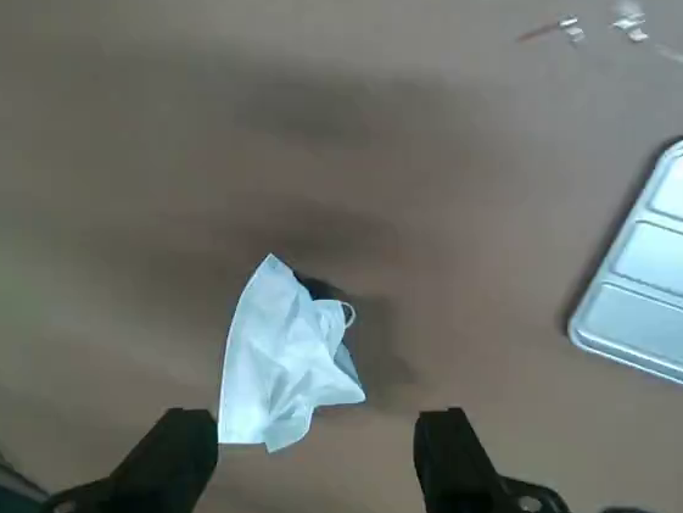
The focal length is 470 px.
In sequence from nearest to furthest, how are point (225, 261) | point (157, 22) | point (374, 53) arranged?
point (374, 53) < point (157, 22) < point (225, 261)

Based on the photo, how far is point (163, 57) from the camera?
34.1 cm

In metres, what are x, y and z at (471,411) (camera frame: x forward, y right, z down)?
(0.377, 0.106, 0.126)

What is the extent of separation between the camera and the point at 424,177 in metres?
0.317

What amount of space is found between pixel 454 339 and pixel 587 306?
0.095 meters

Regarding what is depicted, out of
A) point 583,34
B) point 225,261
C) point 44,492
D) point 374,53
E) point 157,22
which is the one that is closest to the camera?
point 583,34

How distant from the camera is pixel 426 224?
329 millimetres

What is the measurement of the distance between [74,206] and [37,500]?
50.3cm

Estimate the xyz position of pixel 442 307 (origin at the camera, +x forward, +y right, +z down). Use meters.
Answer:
(0.350, 0.075, 0.038)

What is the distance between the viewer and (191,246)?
15.70 inches

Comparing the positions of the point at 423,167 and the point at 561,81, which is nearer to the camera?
the point at 561,81

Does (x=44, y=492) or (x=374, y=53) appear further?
(x=44, y=492)

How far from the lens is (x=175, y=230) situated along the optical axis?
1.303ft

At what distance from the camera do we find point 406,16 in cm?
28.3

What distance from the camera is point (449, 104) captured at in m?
0.295

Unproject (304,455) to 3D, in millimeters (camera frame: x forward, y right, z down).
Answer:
(456, -36, 195)

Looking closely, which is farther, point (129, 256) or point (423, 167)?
point (129, 256)

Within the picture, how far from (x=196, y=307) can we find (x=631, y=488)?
389 mm

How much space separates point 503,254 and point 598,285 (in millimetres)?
64

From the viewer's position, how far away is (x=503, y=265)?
32.3cm

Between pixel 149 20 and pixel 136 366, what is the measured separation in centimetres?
32.2

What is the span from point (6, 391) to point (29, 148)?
33.4 centimetres

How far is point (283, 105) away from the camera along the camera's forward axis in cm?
32.8
